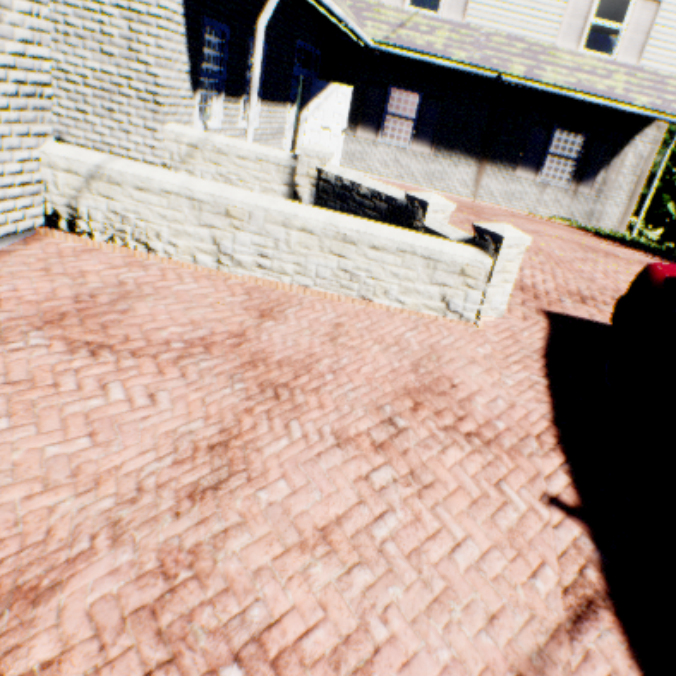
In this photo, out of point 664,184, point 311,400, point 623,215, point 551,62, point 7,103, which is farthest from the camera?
point 664,184

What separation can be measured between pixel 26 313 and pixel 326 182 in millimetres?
4384

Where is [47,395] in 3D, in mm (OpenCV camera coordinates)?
(-2014, 419, 4032)

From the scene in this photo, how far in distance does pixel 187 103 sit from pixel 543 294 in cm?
610

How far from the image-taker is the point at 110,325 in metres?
4.97

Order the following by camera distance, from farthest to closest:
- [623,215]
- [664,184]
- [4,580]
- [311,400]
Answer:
[664,184] > [623,215] > [311,400] > [4,580]

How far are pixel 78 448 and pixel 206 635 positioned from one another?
1.56 meters

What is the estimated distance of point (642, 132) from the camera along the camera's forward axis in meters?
15.6

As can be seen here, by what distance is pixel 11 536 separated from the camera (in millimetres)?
2988

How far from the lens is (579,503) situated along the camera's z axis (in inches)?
156

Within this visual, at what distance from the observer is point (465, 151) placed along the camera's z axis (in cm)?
1682

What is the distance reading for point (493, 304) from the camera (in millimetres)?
5764

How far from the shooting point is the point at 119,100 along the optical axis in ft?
27.2

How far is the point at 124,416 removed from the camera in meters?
3.94

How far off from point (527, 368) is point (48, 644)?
436cm

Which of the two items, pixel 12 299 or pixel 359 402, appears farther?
pixel 12 299

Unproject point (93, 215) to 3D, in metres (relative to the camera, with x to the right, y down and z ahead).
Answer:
(-2.57, -1.28, 6.22)

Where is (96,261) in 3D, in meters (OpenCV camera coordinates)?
(-2.48, -0.77, 6.04)

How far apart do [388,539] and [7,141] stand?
514 cm

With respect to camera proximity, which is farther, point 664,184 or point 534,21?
point 664,184

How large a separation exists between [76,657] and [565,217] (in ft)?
57.0

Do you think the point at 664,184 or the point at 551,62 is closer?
the point at 551,62

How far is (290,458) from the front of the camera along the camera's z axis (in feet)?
12.2
